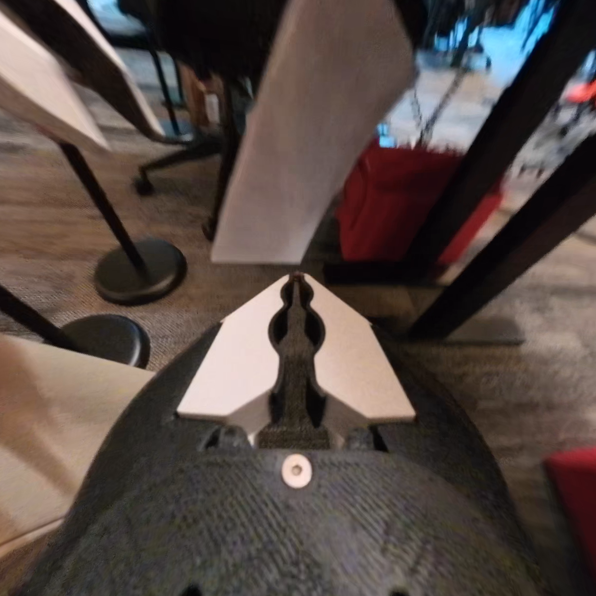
Looking at this photo, what's the depth of the white panel seen at [306, 145] (millimetres)? Reply in plain English.
Answer: 433 millimetres.
Give the depth of the spot at pixel [433, 258] relative to the camera. Answer in millimetres. Reply in plain English.
Answer: 736 millimetres or so.
Depth reading at the spot at pixel [35, 149] (millimetres)? Reply in plain English.
Answer: Depth: 1089 millimetres.
Camera distance of the spot at pixel [4, 474] (millimetres)? Reply in plain English.
Answer: 161 millimetres from the camera.
depth of the spot at pixel [528, 47]
Answer in millimetres. Reply in plain English.
Answer: That's 3141 millimetres.
Relative to the camera, is the spot at pixel [453, 55] farther off than the spot at pixel [28, 550]?
Answer: yes
How far away from the viewer does the spot at pixel [578, 309] sit (millimetres)? Reply in plain English.
Answer: 852 millimetres or so.
